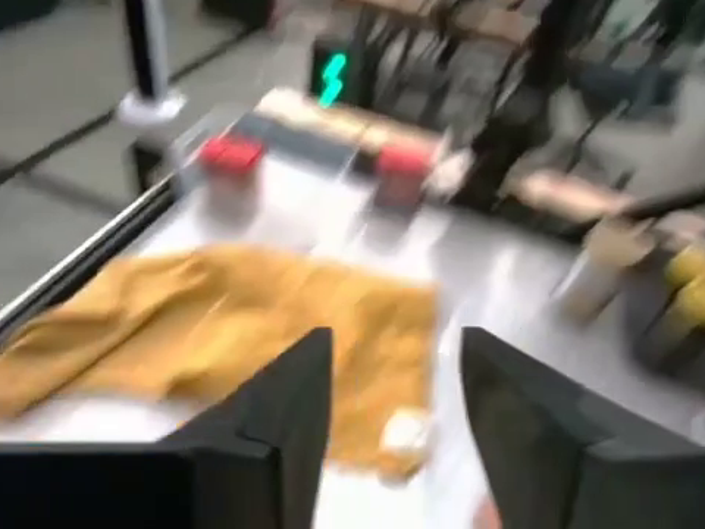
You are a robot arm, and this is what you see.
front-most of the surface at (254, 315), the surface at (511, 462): The surface at (511, 462)
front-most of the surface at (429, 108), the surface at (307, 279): The surface at (307, 279)
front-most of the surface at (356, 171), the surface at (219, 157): The surface at (219, 157)
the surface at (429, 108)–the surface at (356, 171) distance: 84.4 in
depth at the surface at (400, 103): 103.1 in
